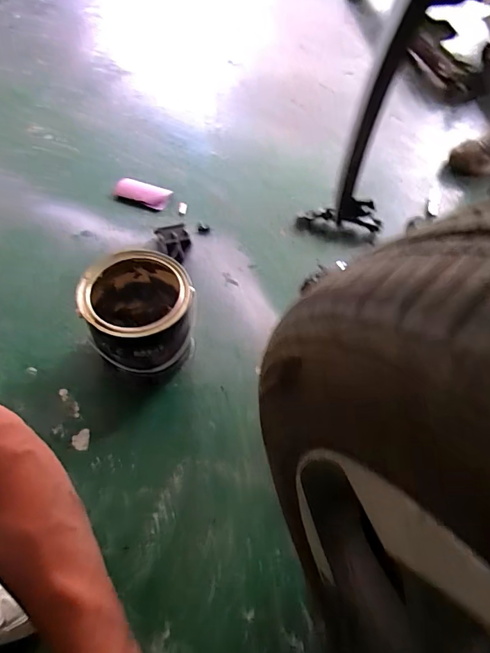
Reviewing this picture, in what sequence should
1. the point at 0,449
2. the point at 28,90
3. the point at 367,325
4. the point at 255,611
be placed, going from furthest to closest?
the point at 28,90 → the point at 255,611 → the point at 0,449 → the point at 367,325

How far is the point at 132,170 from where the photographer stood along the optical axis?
1034 mm

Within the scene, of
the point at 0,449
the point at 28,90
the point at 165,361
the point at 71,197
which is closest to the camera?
the point at 0,449

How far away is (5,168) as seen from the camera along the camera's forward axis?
101.1 cm

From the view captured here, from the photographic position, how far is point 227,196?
101.8cm

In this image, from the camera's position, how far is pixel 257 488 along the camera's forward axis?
0.65 meters

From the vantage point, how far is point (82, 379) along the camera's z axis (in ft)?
2.38

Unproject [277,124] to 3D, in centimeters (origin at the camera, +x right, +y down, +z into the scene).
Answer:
(8.6, -54.1, 118.7)

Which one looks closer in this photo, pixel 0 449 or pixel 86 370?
pixel 0 449

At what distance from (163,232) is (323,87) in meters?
0.83

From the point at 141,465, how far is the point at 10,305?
1.277 feet

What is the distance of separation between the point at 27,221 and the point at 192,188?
0.36m

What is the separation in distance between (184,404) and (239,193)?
537 mm

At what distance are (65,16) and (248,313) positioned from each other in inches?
48.28

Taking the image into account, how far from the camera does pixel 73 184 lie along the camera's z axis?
99.0 centimetres

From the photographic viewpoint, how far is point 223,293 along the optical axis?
86.6cm

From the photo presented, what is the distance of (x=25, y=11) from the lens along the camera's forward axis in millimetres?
1363

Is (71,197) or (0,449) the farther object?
(71,197)

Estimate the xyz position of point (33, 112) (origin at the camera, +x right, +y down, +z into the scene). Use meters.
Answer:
(-0.525, -0.531, 1.101)

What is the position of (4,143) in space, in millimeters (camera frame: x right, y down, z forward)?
(-568, -433, 1046)

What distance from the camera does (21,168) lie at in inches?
39.70

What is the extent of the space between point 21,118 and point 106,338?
81.1cm

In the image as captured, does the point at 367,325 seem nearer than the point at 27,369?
Yes
